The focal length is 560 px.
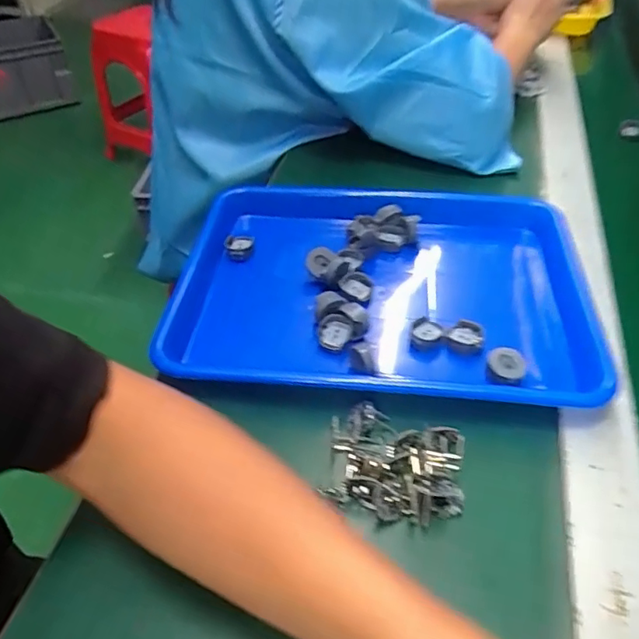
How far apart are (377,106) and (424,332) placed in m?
0.300

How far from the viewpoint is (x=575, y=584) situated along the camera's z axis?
0.314 metres

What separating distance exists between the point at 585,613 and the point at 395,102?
0.497 meters

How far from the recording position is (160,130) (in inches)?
29.43

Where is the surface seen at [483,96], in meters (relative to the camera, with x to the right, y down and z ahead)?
(0.180, -0.244, 0.613)

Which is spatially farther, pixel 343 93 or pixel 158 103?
pixel 158 103

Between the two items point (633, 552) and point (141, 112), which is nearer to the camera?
point (633, 552)

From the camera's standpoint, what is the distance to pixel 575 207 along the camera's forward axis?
23.33 inches

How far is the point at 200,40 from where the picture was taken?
656 millimetres

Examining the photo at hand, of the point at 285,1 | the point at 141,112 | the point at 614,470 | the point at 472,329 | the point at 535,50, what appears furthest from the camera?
the point at 141,112

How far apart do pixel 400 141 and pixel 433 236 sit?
0.461ft

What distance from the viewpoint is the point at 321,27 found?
581mm

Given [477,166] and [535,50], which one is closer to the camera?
[477,166]

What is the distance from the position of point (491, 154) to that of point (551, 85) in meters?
0.266

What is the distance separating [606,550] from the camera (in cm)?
32.6

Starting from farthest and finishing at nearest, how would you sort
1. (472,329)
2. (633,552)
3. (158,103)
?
(158,103) → (472,329) → (633,552)

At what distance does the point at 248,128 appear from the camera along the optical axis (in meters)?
0.697

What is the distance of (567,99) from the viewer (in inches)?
29.36

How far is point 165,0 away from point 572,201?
52.2 cm

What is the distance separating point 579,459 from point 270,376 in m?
0.214

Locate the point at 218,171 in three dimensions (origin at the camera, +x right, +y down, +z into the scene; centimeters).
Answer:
(-12.8, -18.9, 71.4)

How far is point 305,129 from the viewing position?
68.0cm

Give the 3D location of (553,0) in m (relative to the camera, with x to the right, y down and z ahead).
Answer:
(0.314, -0.428, 0.751)
